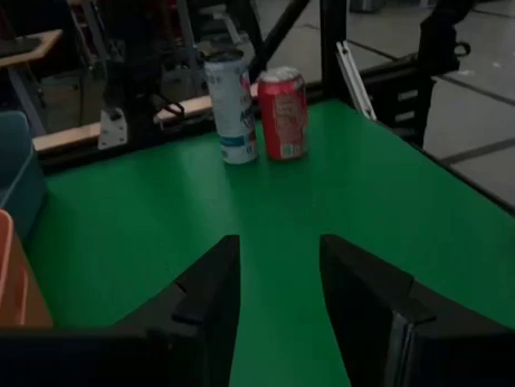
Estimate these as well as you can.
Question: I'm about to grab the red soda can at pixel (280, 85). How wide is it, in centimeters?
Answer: About 6 centimeters.

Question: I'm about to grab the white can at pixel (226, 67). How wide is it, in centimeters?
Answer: About 5 centimeters.

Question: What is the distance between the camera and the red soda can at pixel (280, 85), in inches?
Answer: About 18 inches.

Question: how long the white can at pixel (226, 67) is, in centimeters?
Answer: About 15 centimeters.

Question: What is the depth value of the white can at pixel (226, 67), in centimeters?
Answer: About 47 centimeters.

